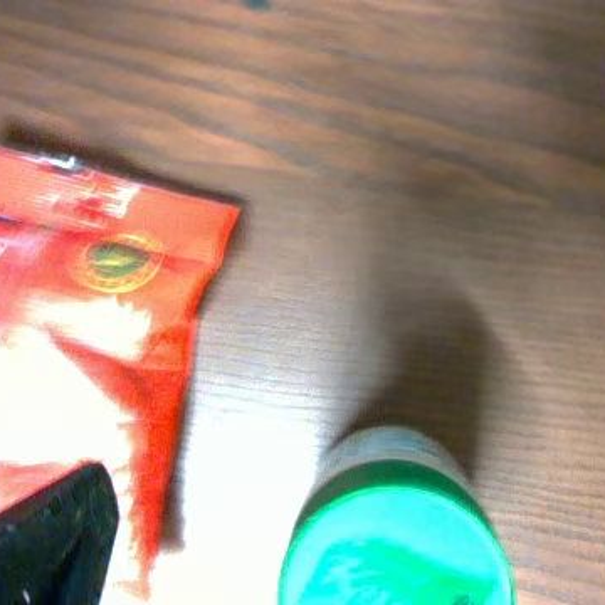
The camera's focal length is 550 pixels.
Query: Say the depth of the green-capped container near column 394, row 538. [millimetres]
Result: The green-capped container near column 394, row 538 appears at a camera distance of 140 mm.
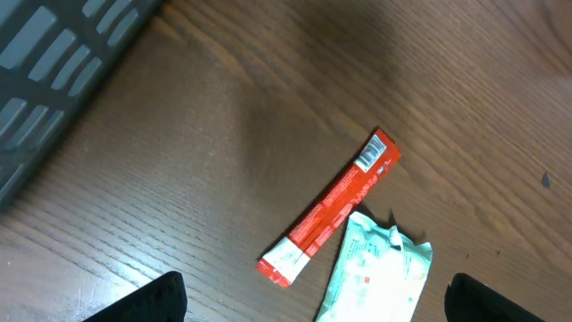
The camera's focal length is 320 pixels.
Query: Say the depth of the wipes pack near column 382, row 266. [millimetres]
Result: The wipes pack near column 382, row 266 appears at a camera distance of 256 mm.
